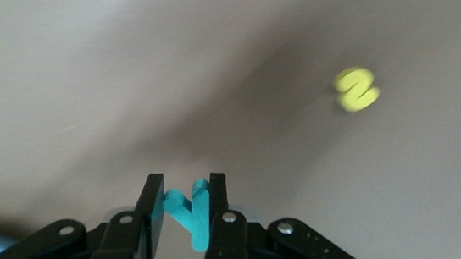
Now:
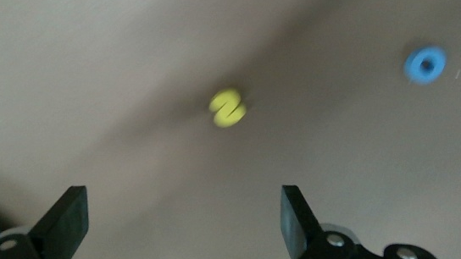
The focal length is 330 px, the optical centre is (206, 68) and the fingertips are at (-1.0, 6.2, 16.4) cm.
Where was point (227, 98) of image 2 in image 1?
[358, 77]
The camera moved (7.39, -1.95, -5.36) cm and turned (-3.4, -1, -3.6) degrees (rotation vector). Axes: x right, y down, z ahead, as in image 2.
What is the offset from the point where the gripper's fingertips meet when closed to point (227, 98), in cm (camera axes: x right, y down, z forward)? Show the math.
Same point in image 1: (358, 77)
Lens distortion: small
Without the rotation = (358, 77) rotated by (3.4, 1, 3.6) degrees = (365, 67)
Disparity in x = 365 - 227 = 138 px
Pixels from centre = 365 - 206 = 159 px
Depth = (focal length · move right - pixels from centre · move ahead) / disparity = (330 · 7.39 - 159 · (-5.36)) / 138 = (2438.7 - (-852.24)) / 138 = 3290.94 / 138 = 23.8 cm
Right of the camera = (x - centre x) · depth / focal length = (227 - 206) · 23.8 / 330 = 1.5 cm
Down from the camera = (y - centre y) · depth / focal length = (98 - 68) · 23.8 / 330 = 2.2 cm
From the fingertips = (right, down, depth) - fingertips = (1.5, 2.2, 23.8) - (-1.0, 6.2, 16.4) = (2.5, -4.0, 7.4) cm
Between the fingers? no
